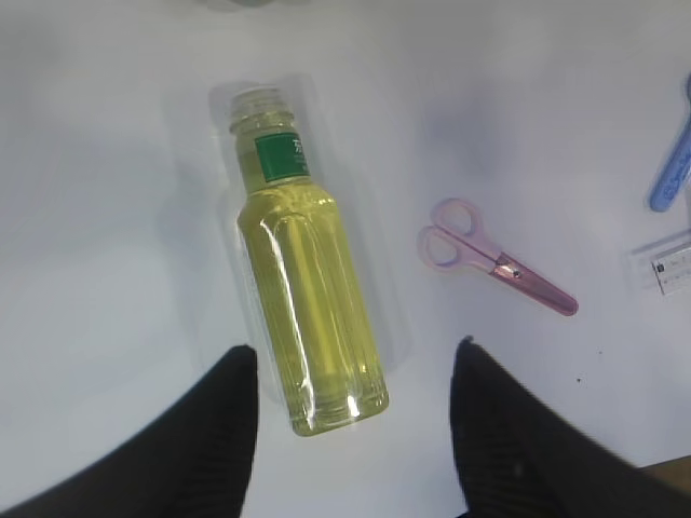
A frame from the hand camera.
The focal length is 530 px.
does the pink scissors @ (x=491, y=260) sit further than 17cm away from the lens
Yes
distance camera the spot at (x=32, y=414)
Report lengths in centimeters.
33cm
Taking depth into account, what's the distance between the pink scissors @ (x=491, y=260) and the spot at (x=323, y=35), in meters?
0.20m
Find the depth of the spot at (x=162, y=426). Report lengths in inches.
3in
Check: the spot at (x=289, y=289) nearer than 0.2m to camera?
No
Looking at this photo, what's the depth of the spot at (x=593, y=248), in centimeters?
39cm
